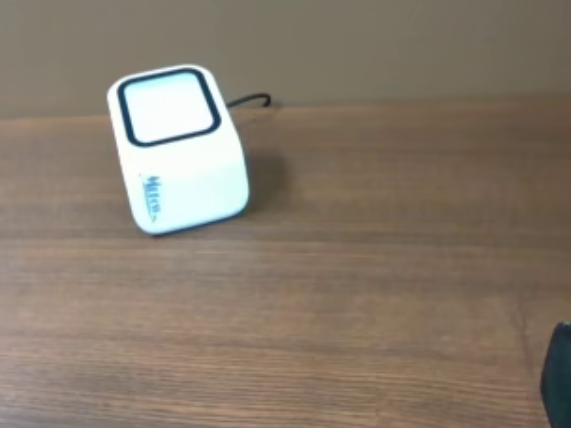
> Please work out how wide the white scanner is. I need it in m. Tell me briefly.
Looks like 0.086 m.
> What's the distance from my viewpoint to the white scanner? I need it in m. Tell me briefly.
About 0.462 m.
